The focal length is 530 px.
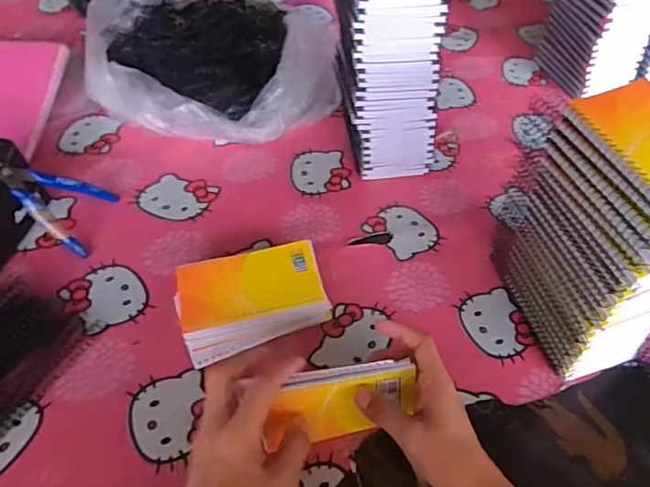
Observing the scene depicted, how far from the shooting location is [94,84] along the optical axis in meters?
0.755

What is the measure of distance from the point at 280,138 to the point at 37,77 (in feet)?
1.146

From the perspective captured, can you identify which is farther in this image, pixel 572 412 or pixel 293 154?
pixel 293 154

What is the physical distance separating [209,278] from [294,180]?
0.201 metres

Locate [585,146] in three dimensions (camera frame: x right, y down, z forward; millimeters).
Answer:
(196, -73, 367)

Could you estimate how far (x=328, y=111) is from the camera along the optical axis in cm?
77.2

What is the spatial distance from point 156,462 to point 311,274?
0.212 m

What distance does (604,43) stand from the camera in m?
0.697

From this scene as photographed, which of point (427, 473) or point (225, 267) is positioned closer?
point (427, 473)

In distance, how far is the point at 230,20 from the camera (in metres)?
0.768

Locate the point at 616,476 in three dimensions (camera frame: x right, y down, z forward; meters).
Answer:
(0.259, 0.208, 0.427)

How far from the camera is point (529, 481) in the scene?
437mm

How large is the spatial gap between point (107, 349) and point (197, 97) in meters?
0.362

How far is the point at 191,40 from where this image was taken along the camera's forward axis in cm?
73.4

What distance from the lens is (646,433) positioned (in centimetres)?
44.4

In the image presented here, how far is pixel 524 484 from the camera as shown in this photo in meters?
0.436

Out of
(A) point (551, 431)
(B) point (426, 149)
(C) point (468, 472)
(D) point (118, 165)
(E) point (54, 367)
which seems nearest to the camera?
(C) point (468, 472)

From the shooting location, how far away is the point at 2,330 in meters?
0.560

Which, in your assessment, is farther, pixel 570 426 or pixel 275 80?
pixel 275 80

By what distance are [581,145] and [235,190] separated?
434mm

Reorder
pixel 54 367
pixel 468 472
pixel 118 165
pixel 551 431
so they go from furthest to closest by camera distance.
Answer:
pixel 118 165, pixel 54 367, pixel 551 431, pixel 468 472

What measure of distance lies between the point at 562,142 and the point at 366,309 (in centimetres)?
26.6

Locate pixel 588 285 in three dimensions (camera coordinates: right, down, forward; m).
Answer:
(0.217, 0.034, 0.400)
